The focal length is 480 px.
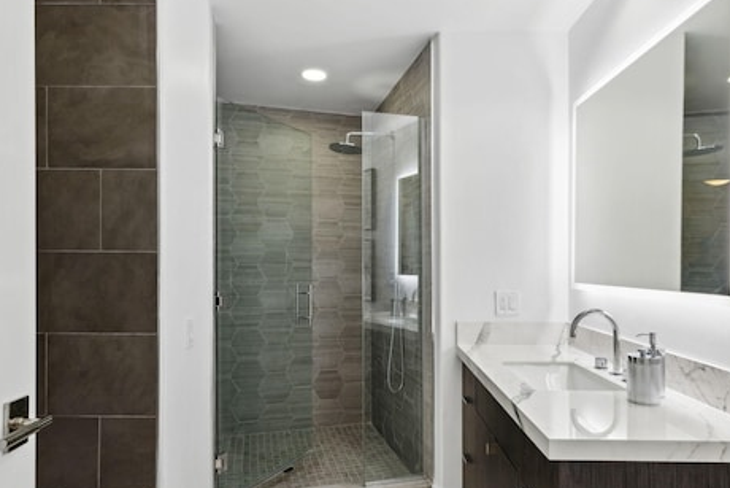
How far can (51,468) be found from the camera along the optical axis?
1617 mm

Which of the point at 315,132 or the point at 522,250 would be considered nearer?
the point at 522,250

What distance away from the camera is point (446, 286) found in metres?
2.39

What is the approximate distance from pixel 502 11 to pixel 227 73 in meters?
1.68

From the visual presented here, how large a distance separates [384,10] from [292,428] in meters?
2.46

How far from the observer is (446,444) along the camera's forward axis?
2.37 meters

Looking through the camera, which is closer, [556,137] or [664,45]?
[664,45]

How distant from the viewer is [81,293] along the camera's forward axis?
5.32 feet

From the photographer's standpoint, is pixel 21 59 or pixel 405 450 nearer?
pixel 21 59

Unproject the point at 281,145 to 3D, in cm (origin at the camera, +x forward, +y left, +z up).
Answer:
(308, 52, 61)

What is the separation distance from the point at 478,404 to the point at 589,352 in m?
0.57

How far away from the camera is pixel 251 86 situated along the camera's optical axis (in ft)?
10.7

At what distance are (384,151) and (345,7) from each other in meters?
0.77

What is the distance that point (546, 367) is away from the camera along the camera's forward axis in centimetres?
199

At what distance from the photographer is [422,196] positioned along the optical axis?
2.61m

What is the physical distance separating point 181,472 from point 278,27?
206 centimetres

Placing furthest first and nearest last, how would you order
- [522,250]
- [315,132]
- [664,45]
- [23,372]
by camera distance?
[315,132], [522,250], [664,45], [23,372]

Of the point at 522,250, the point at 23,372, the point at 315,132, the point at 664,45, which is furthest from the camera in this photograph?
the point at 315,132

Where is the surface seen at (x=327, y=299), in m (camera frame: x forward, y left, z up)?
(3.61, 0.28, -0.42)

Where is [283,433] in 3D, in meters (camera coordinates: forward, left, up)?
(3.01, 0.52, -1.20)

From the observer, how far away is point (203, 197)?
2124 mm

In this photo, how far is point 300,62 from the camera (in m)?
2.86

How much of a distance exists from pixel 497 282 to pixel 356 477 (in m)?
1.34
